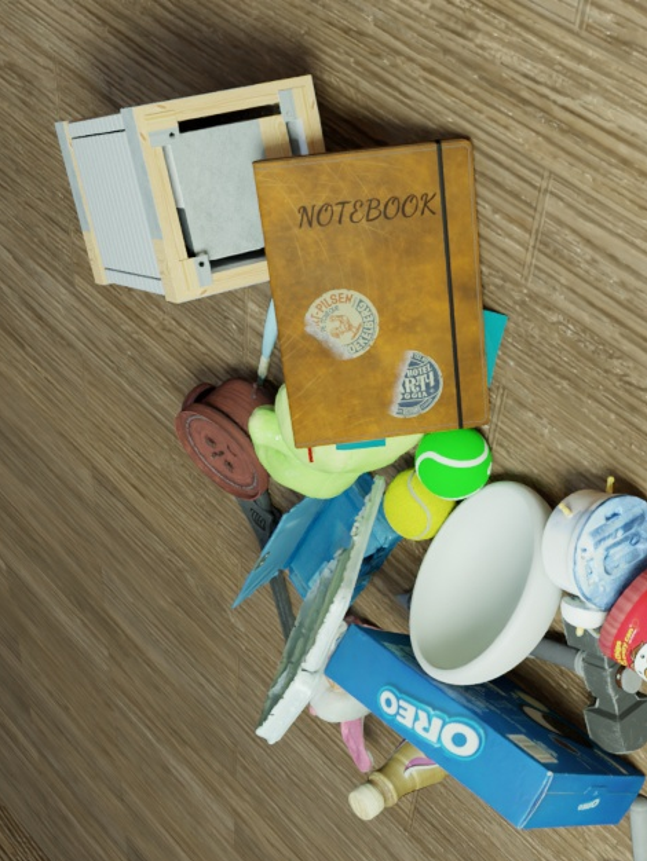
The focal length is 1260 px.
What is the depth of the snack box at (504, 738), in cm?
111.2
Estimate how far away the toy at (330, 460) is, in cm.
111.7
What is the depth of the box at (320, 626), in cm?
112.3
